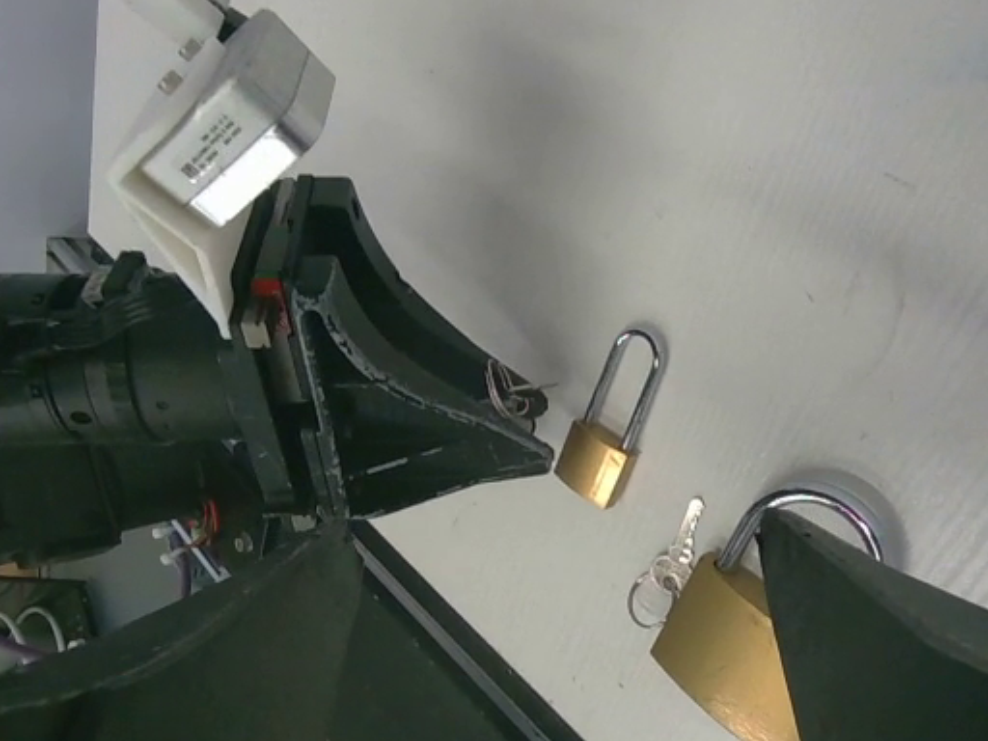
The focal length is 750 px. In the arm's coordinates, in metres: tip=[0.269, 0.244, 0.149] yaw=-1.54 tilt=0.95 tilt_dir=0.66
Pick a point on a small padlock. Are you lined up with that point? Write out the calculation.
Small padlock: at (595, 466)
Going straight down, the gripper lands at: (820, 438)
Error right in the image ≈ -0.087 m
Error up in the image ≈ -0.019 m
Image right, in the arm's axes = (cos(yaw), sin(yaw)) = (cos(-1.54), sin(-1.54)) = (0.031, -1.000)
Image up, in the arm's axes = (-sin(yaw), cos(yaw)) = (1.000, 0.031)
Move = error right × image right + error up × image up = -0.087 × (0.031, -1.000) + (-0.019) × (1.000, 0.031) = (-0.022, 0.086) m
Target = tip + move = (0.269, 0.244) + (-0.022, 0.086) = (0.247, 0.330) m
Length of the move = √((-0.022)² + 0.086²) = 0.089 m
Lined up (within 0.02 m)? 0.089 ≥ 0.02, so no
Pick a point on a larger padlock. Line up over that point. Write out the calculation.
Larger padlock: at (714, 645)
Going straight down, the gripper lands at: (820, 438)
Error right in the image ≈ -0.029 m
Error up in the image ≈ -0.078 m
Image right, in the arm's axes = (cos(yaw), sin(yaw)) = (cos(-1.54), sin(-1.54)) = (0.031, -1.000)
Image up, in the arm's axes = (-sin(yaw), cos(yaw)) = (1.000, 0.031)
Move = error right × image right + error up × image up = -0.029 × (0.031, -1.000) + (-0.078) × (1.000, 0.031) = (-0.079, 0.027) m
Target = tip + move = (0.269, 0.244) + (-0.079, 0.027) = (0.190, 0.271) m
Length of the move = √((-0.079)² + 0.027²) = 0.083 m
Lined up already (within 0.02 m)? 0.083 ≥ 0.02, so no
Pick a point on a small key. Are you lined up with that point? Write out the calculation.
Small key: at (655, 591)
Going straight down, the gripper lands at: (820, 438)
Error right in the image ≈ -0.064 m
Error up in the image ≈ -0.070 m
Image right, in the arm's axes = (cos(yaw), sin(yaw)) = (cos(-1.54), sin(-1.54)) = (0.031, -1.000)
Image up, in the arm's axes = (-sin(yaw), cos(yaw)) = (1.000, 0.031)
Move = error right × image right + error up × image up = -0.064 × (0.031, -1.000) + (-0.070) × (1.000, 0.031) = (-0.072, 0.062) m
Target = tip + move = (0.269, 0.244) + (-0.072, 0.062) = (0.197, 0.306) m
Length of the move = √((-0.072)² + 0.062²) = 0.095 m
Lined up (within 0.02 m)? 0.095 ≥ 0.02, so no
